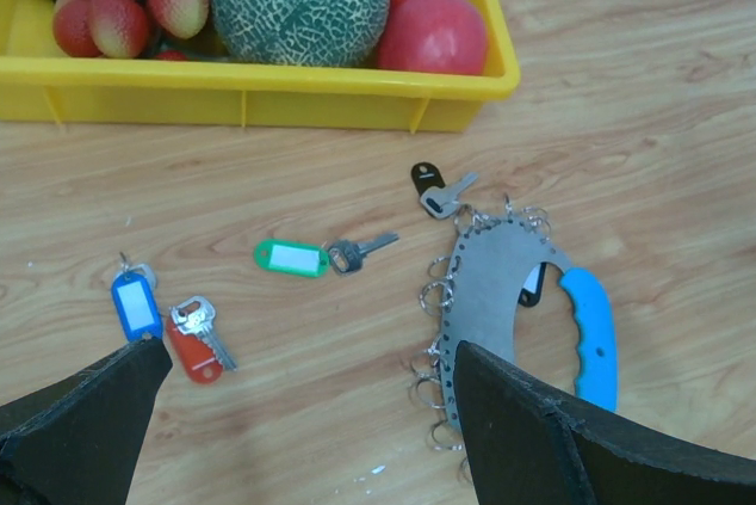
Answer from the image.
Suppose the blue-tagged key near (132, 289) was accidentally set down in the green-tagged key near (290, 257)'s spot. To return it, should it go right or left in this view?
Left
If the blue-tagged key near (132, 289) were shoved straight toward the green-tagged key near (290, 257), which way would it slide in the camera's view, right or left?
Right
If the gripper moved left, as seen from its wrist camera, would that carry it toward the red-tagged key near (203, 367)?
Yes
